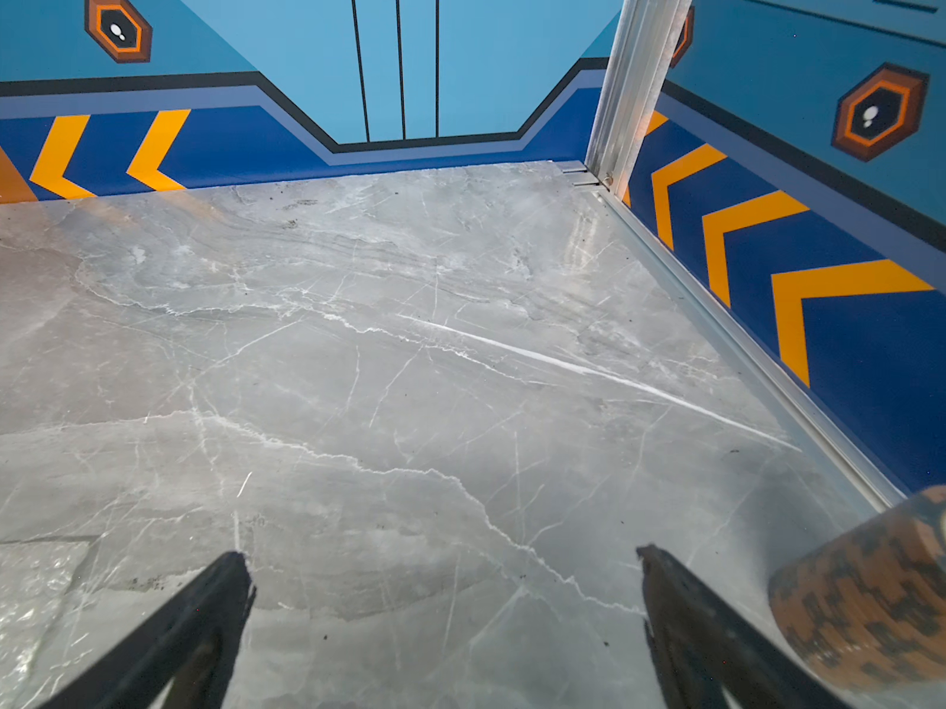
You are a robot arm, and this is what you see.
To get my fingers lined up with the brown roll at 901,589, which way and how far do I move sideways (cm)?

13.1 cm right.

Hand frame: the brown roll at 901,589's up/down offset from the tool axis (cm)?

2.1 cm down.

remaining gripper advance to the brown roll at 901,589 (cm)?

1.2 cm.

